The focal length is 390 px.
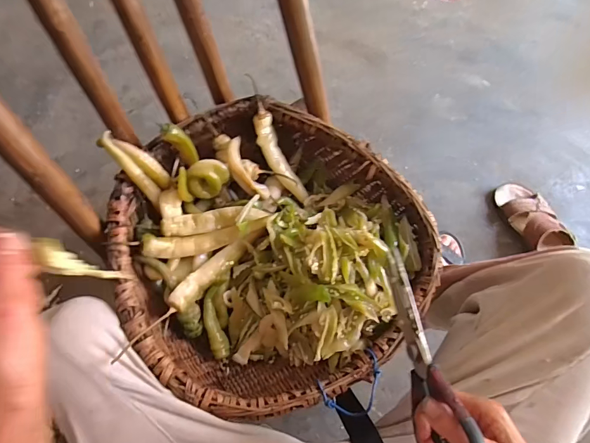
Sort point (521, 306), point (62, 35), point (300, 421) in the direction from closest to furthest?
1. point (62, 35)
2. point (521, 306)
3. point (300, 421)

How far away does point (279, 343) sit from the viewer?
45.8 cm

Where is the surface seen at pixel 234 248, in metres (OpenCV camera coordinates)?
(-0.076, 0.036, 0.484)

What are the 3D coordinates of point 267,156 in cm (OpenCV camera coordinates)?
(-3.6, -8.1, 50.2)

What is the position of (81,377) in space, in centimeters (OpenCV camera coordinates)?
(-20.5, 15.0, 35.7)

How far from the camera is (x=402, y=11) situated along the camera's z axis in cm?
103.8

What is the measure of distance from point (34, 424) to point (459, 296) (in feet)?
1.730

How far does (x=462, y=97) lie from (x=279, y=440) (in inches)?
34.86

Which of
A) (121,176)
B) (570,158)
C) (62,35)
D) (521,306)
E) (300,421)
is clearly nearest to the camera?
(62,35)

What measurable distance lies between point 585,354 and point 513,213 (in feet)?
1.864

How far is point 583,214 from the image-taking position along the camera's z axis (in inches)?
36.55

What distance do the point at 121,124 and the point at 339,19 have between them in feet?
2.448

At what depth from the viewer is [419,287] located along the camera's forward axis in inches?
17.38

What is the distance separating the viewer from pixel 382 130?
3.074 feet

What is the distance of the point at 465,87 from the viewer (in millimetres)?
980

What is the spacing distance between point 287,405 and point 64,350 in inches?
8.94

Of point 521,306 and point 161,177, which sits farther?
point 161,177

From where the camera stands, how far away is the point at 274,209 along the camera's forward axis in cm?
50.7

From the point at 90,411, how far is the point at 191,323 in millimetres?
143

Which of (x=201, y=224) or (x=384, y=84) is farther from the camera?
(x=384, y=84)

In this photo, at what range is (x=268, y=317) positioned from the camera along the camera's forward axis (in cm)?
45.7

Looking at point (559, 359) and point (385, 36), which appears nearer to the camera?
point (559, 359)

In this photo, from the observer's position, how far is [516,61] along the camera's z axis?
98.4 cm
